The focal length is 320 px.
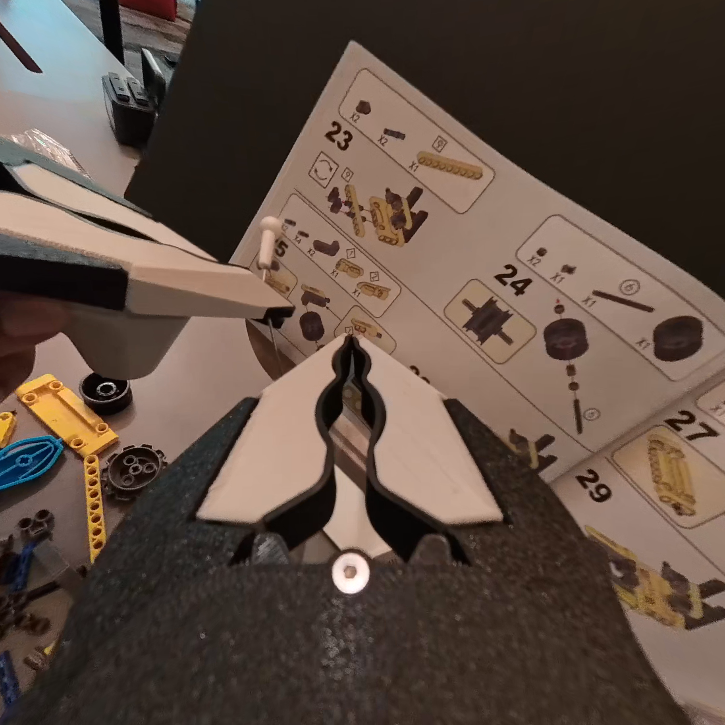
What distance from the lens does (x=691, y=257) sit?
0.102 m

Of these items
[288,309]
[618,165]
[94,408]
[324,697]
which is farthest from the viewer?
[94,408]

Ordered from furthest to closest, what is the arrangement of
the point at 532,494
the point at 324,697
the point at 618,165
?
the point at 618,165
the point at 532,494
the point at 324,697

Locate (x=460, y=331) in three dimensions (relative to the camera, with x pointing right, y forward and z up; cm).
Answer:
(4.0, 13.1, 1.3)

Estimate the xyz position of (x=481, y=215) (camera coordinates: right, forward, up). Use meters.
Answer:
(0.045, 0.122, 0.055)

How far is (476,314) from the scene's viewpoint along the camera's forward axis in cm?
12.7

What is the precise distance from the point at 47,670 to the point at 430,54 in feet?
0.621

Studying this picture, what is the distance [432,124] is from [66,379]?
303mm

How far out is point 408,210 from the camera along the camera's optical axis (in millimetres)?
132

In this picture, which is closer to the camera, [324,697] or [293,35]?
[324,697]

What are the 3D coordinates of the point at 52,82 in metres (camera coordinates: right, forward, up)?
(-0.474, 0.492, 0.428)

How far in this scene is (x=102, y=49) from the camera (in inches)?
25.06

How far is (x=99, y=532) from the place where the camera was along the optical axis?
0.200 meters

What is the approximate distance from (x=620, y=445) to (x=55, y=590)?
0.297 meters

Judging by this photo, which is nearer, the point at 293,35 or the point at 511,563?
the point at 511,563

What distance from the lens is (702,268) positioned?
3.97 inches

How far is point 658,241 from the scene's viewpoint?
104 mm

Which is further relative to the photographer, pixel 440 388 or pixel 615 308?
pixel 440 388

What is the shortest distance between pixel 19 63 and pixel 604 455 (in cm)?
87.6

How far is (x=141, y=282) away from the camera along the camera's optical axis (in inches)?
3.86

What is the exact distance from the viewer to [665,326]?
0.343 feet

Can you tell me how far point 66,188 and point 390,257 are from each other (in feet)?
0.399

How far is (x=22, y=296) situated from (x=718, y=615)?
0.778 ft
